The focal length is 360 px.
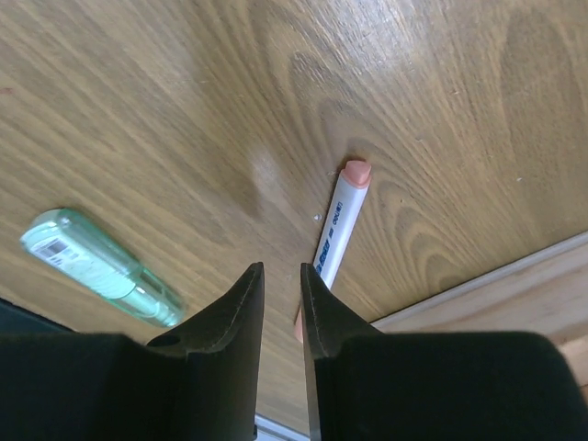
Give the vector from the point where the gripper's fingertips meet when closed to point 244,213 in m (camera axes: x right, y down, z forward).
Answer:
(-0.017, -0.024, 0.014)

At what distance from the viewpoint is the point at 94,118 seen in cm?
12.8

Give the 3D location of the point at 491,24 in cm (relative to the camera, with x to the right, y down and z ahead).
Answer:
(6.7, -6.7, 12.1)

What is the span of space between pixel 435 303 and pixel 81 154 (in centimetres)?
19.8

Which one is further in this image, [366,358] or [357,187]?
[357,187]

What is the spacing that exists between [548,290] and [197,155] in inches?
7.41

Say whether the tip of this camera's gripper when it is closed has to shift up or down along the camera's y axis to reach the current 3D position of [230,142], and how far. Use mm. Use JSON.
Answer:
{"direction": "up", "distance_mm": 51}

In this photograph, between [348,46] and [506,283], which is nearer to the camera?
[348,46]

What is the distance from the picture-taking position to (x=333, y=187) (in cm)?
16.0

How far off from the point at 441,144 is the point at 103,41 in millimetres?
130

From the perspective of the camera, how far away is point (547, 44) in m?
0.128

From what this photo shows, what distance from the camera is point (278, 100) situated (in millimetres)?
131

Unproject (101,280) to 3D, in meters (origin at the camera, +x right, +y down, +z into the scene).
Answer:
(-0.089, 0.027, 0.163)

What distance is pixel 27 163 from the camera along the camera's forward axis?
5.37 inches

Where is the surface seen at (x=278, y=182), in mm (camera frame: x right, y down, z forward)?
(-8, -17, 154)

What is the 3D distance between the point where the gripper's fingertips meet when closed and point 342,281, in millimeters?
64

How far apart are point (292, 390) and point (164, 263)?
16.6cm

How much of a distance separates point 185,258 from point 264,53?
10.4 centimetres

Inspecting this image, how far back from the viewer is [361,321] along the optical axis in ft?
0.283

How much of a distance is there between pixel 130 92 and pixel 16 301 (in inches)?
5.45

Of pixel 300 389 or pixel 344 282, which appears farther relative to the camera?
pixel 300 389

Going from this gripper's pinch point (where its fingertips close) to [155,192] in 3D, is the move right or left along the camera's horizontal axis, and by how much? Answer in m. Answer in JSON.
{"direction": "left", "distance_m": 0.053}

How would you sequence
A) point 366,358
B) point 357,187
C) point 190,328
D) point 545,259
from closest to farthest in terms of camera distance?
1. point 366,358
2. point 190,328
3. point 357,187
4. point 545,259

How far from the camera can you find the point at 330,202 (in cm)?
16.5

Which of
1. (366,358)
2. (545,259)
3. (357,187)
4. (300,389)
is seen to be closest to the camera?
(366,358)

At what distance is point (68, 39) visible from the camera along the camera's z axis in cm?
11.1

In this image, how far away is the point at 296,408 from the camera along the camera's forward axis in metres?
0.306
